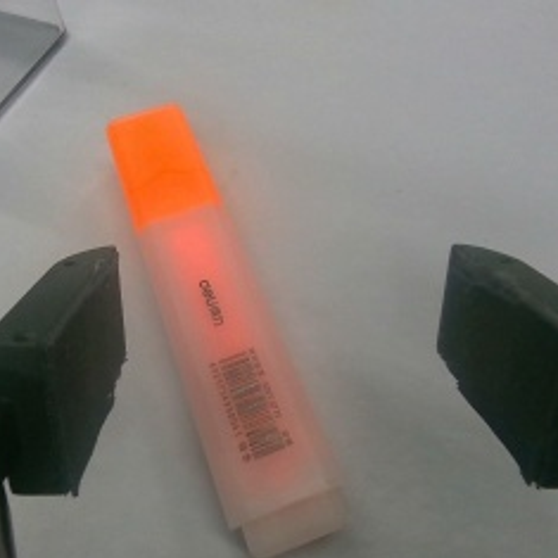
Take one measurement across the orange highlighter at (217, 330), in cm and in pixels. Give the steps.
Actual size ≈ 2.4 cm
Edges: (172, 345), (269, 314)
Size in the image = √((269 - 172)² + (345 - 314)²) = 102 px
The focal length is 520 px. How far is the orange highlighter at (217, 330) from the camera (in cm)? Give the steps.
Depth = focal length × actual size / size in the image = 520 × 2.4 / 102 = 12.2 cm
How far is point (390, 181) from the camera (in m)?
0.16
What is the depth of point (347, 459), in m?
0.12
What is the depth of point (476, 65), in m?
0.18
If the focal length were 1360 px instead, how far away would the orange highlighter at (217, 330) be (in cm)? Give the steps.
Depth = focal length × actual size / size in the image = 1360 × 2.4 / 102 = 32.0 cm
